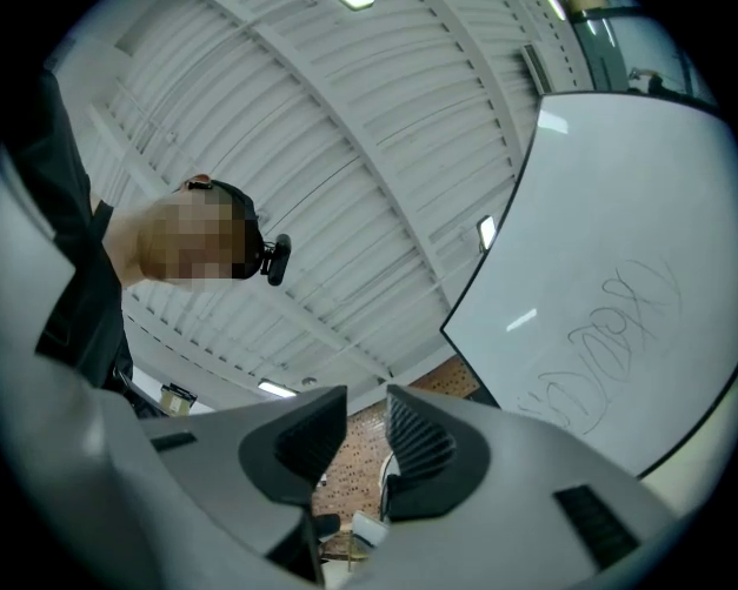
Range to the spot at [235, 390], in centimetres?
About 237.0 cm.
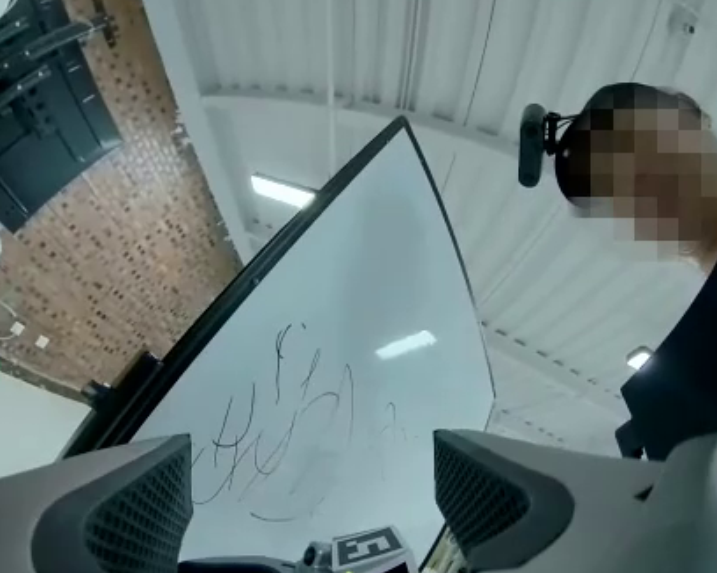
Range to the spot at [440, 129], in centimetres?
About 140.7 cm.
